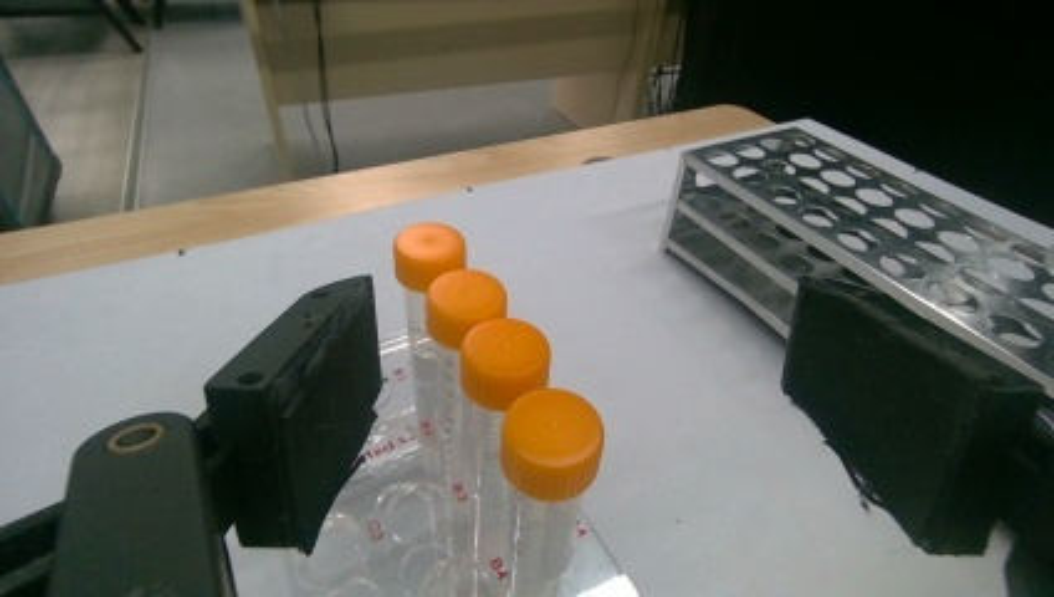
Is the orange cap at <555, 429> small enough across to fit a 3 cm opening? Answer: yes
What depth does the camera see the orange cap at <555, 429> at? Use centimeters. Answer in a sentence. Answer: The orange cap at <555, 429> appears at a camera distance of 10.7 cm.
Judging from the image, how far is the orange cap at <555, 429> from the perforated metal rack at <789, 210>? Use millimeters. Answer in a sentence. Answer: The segment joining the orange cap at <555, 429> and the perforated metal rack at <789, 210> has a length of 227 mm.
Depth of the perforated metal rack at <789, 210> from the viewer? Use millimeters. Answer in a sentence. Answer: The perforated metal rack at <789, 210> sits 279 mm from the camera.
